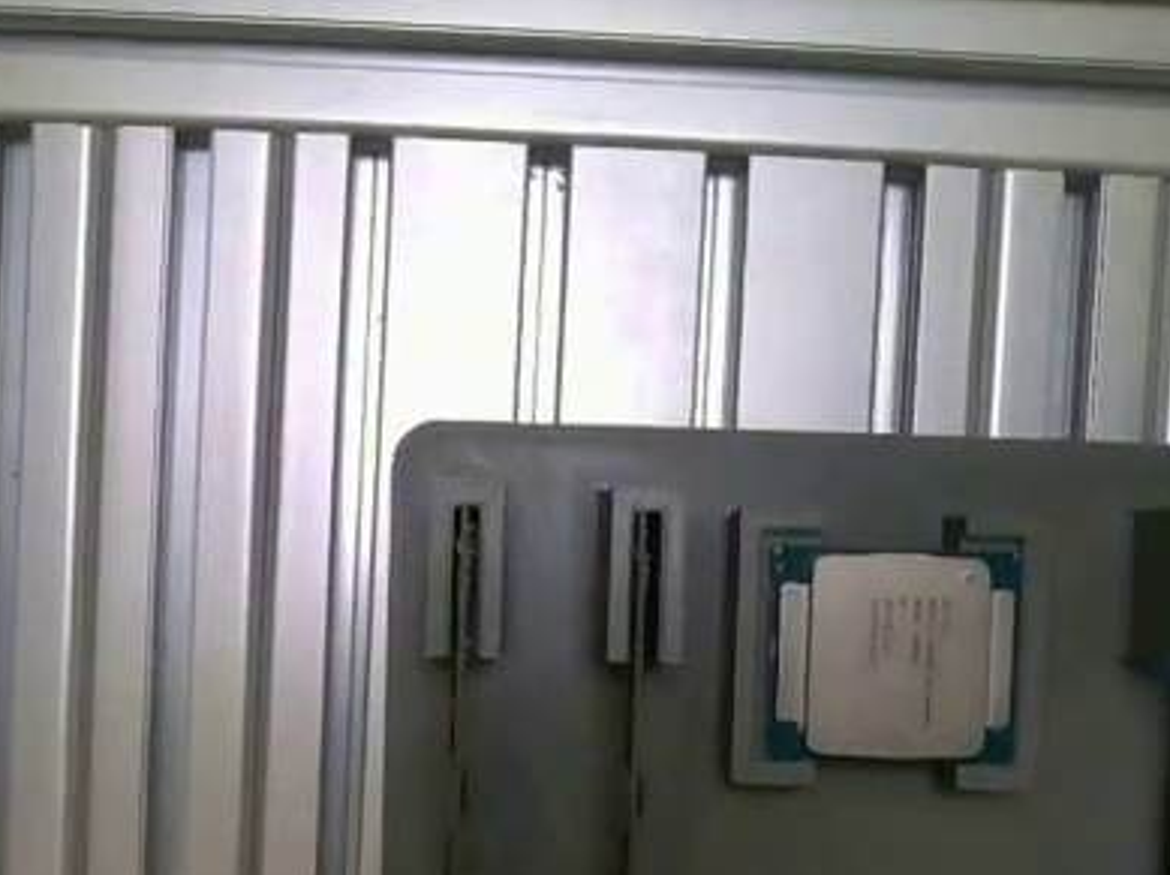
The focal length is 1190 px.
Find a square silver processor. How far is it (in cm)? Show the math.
Pixel: (897, 629)
Edge pixels: (905, 554), (905, 759)
Size in the image = 759 − 554 = 205 px
Actual size ≈ 4.2 cm
Distance from the camera = focal length × actual size ÷ size in the image = 1190 × 4.2 ÷ 205 = 24.4 cm
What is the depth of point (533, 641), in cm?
25.8
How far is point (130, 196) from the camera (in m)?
0.27
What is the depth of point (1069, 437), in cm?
26.8
